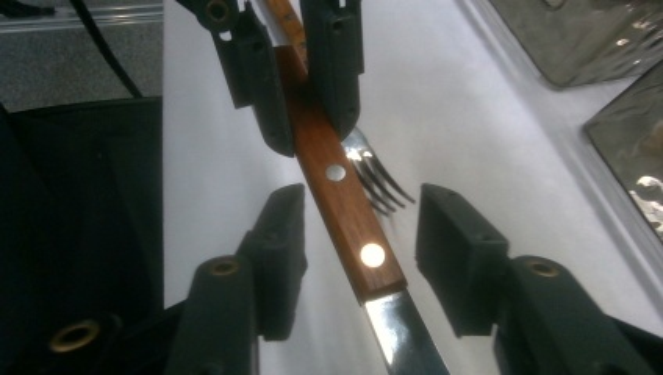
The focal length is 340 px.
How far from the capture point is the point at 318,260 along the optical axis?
0.154 meters

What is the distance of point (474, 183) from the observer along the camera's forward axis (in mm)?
182

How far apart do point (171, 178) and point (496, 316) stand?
15.0 cm

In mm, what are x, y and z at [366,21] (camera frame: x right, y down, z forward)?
(24, -114, 232)

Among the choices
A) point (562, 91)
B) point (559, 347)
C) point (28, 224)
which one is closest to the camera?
point (559, 347)

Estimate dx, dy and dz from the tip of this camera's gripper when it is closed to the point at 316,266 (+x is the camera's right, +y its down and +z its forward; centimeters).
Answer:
(-1.5, 2.9, 4.1)

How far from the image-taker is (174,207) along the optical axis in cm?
15.8

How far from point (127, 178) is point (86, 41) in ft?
3.686

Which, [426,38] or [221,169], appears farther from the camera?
[426,38]

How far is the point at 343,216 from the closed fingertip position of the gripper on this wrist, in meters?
0.020

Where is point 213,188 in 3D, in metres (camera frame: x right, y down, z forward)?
(-0.057, 0.000, 0.165)

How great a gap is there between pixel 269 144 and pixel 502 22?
8.92 inches

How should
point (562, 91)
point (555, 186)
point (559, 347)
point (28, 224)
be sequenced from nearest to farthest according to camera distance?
1. point (559, 347)
2. point (28, 224)
3. point (555, 186)
4. point (562, 91)

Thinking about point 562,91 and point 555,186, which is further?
point 562,91

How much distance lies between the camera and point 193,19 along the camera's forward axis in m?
0.215

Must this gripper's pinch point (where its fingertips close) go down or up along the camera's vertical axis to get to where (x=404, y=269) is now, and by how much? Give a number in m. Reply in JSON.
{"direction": "down", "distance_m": 0.031}

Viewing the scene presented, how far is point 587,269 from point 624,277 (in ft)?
0.062

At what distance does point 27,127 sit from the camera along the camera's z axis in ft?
0.699

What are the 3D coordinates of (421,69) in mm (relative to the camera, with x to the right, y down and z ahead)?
(58, -76, 217)

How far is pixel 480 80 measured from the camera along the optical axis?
21.9 centimetres

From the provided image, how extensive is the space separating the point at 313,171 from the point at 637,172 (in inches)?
7.26

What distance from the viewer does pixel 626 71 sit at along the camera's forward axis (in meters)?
0.225

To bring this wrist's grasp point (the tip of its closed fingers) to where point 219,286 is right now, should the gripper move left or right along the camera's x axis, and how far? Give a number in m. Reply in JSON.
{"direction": "left", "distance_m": 0.030}

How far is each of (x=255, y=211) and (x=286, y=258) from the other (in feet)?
0.302

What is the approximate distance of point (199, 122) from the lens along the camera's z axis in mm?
181

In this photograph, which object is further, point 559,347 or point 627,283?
point 627,283

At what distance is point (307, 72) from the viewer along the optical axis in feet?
0.385
